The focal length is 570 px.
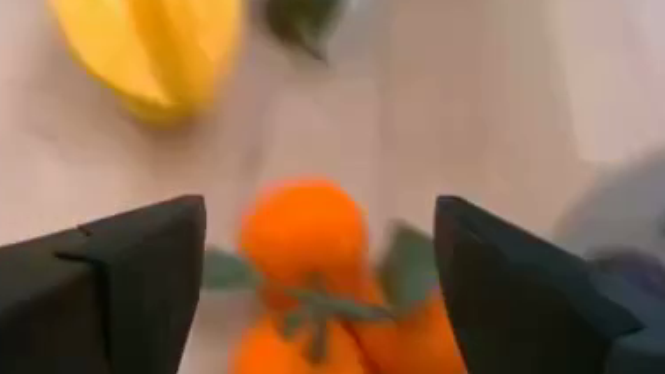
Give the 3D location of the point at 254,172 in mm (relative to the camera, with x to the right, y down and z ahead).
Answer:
(-33, -7, 240)

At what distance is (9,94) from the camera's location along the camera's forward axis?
0.233 meters

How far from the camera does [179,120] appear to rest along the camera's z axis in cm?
24.5

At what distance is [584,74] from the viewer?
1.041ft

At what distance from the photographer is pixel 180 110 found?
0.208 m

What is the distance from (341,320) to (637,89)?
0.227m

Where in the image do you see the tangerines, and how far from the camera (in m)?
(336, 297), 0.181 m

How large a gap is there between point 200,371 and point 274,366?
0.130 ft

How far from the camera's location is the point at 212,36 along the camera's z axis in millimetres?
212

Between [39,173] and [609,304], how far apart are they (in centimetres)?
21.1

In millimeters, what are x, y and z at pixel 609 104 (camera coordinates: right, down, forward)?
(139, -43, 308)

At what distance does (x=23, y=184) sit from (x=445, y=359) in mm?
167

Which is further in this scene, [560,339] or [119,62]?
[119,62]

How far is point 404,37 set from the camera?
0.994 feet

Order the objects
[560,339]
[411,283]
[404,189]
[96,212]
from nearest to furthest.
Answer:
1. [560,339]
2. [411,283]
3. [96,212]
4. [404,189]

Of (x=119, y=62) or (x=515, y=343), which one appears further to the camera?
(x=119, y=62)

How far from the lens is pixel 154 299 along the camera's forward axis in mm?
74

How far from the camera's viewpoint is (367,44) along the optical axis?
0.294 metres
